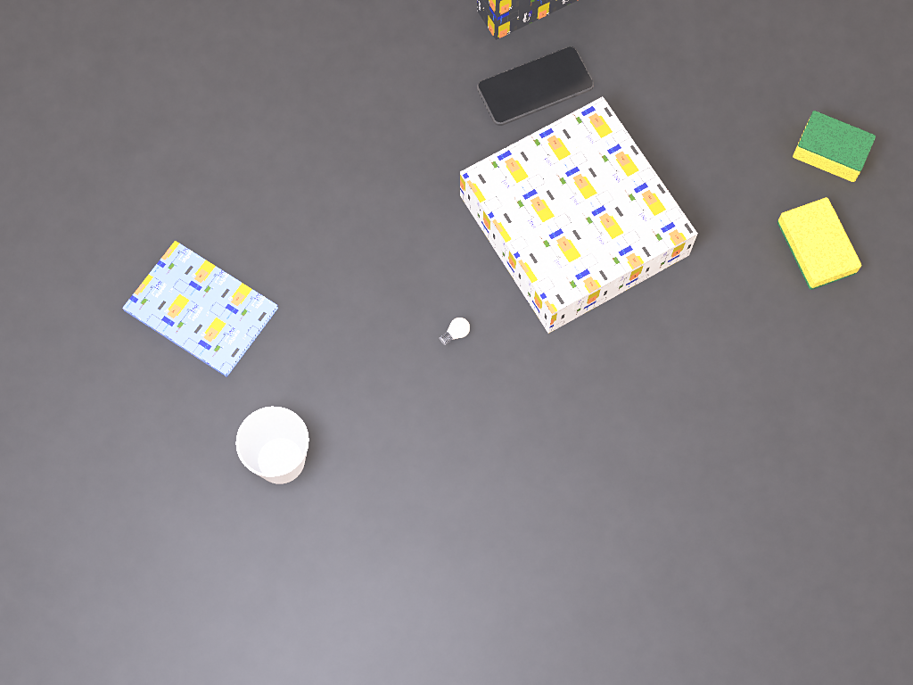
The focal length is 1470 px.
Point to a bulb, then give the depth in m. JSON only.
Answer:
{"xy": [456, 330], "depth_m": 1.961}

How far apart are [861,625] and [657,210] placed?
594mm

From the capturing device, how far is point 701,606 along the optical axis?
186.4cm

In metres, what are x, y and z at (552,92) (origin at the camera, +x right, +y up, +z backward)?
(0.137, 0.356, -2.097)

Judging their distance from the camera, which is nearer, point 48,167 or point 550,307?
point 550,307

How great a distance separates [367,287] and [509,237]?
210 millimetres

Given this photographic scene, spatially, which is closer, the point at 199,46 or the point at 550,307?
the point at 550,307

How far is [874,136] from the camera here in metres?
2.040

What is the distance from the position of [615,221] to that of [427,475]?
41.9 cm

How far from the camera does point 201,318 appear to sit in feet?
6.494

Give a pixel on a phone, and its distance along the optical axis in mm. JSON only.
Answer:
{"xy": [535, 86], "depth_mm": 2100}

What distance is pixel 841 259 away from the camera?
199.1cm

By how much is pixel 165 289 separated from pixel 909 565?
1.043 meters

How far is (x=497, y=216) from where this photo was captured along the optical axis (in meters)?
1.958

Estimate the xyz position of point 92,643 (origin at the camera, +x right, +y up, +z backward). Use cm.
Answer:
(-45.7, -37.7, -184.7)

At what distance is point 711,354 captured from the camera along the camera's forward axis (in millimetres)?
1976

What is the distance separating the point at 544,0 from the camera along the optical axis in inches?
82.82

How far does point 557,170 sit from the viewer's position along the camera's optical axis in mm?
1981
